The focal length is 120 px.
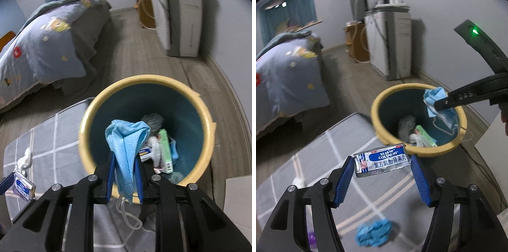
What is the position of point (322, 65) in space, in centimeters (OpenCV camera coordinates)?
(-91.9, -94.1, 150.1)

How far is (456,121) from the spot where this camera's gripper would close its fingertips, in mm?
145

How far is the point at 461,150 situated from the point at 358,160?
1.789ft

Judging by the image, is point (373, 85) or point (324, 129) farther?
point (373, 85)

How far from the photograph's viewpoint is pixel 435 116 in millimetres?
206

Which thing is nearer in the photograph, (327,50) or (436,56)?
(436,56)

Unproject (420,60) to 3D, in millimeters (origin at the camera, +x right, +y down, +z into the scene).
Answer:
(304, -521, 814)

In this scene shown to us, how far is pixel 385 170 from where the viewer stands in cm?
11.1

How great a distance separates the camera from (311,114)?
0.561m

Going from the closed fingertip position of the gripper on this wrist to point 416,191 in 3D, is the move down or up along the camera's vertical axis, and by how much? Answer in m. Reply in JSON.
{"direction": "down", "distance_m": 0.087}

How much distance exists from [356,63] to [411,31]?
0.785m

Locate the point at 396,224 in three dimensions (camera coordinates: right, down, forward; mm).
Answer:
(26, 177, 160)

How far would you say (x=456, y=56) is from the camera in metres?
0.498

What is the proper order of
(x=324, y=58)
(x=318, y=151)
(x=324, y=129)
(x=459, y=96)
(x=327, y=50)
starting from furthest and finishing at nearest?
(x=327, y=50), (x=324, y=58), (x=324, y=129), (x=318, y=151), (x=459, y=96)

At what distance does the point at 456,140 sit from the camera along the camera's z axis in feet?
0.733

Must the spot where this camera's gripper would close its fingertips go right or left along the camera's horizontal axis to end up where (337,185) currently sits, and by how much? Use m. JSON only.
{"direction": "left", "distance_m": 0.032}

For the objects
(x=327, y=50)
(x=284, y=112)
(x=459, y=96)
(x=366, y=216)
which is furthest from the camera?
(x=327, y=50)

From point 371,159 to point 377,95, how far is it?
720 millimetres

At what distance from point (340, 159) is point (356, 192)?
0.089 m

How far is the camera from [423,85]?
1.205 feet

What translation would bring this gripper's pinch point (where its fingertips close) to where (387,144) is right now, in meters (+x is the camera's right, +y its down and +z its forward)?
(0.009, 0.001, 0.118)

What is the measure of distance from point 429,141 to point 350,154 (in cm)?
28.3

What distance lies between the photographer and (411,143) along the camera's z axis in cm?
43.7

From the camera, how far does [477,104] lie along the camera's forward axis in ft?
1.652

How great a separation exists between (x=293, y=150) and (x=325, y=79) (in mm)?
837

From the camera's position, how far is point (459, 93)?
0.102 m

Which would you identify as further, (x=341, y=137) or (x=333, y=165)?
(x=341, y=137)
